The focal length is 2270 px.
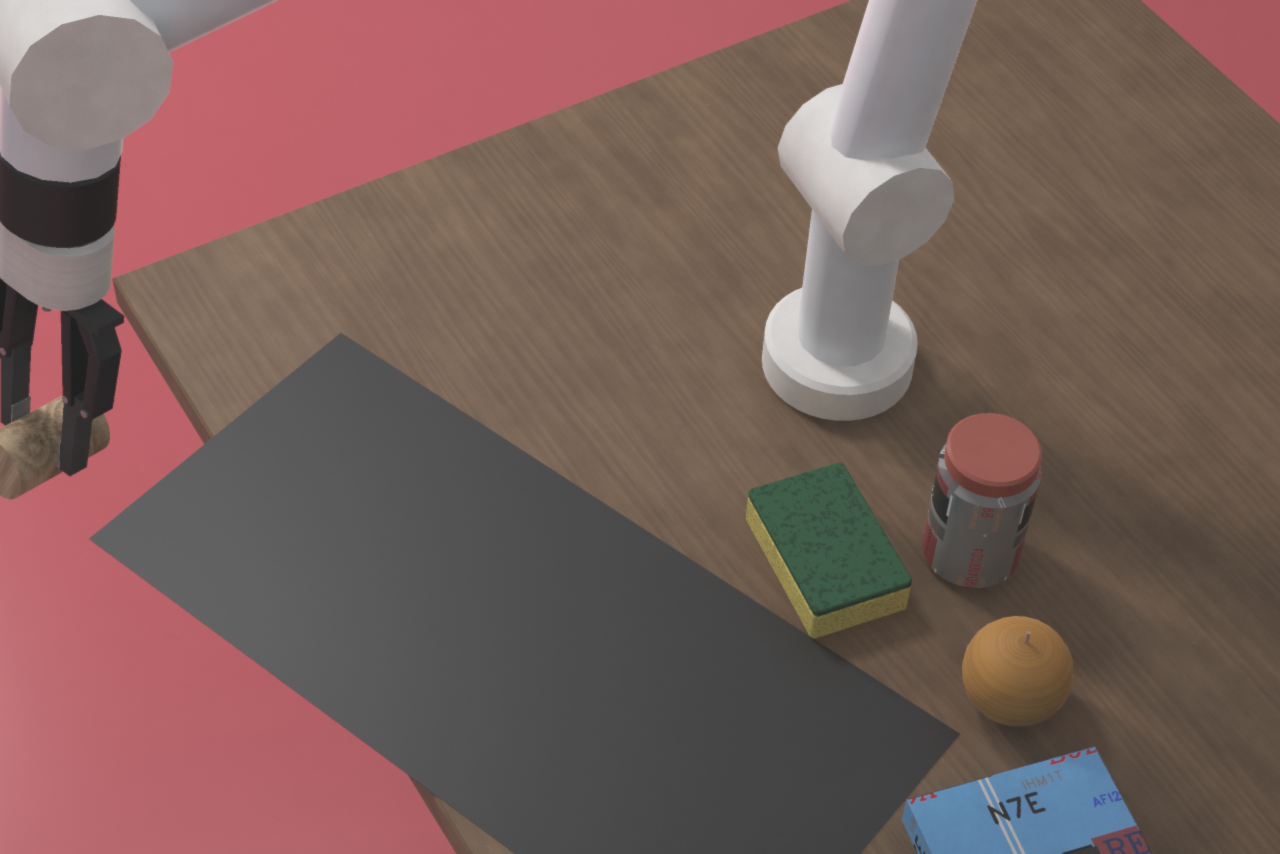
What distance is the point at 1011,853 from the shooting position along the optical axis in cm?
131.4

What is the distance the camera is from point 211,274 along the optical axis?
162.7 centimetres

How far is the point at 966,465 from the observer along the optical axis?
1.392 m

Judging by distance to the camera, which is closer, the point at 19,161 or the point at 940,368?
the point at 19,161

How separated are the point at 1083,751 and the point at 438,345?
1.743 feet

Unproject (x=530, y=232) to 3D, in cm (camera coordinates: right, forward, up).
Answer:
(-8.0, 166.4, 14.3)

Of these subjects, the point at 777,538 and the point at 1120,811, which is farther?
the point at 777,538

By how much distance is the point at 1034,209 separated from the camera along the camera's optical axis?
1.697 metres

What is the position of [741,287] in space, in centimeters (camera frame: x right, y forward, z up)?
(7.3, 163.5, 10.1)

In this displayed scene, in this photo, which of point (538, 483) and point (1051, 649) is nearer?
point (1051, 649)

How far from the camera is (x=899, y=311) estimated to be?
157.7 cm

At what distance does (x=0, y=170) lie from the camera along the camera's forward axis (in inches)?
45.28

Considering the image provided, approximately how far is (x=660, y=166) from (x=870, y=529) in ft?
1.284

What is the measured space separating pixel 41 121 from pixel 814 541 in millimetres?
580

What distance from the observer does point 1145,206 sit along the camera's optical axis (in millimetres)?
1703

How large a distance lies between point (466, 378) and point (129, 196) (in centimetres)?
119.6

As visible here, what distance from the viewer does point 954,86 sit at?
5.853 feet
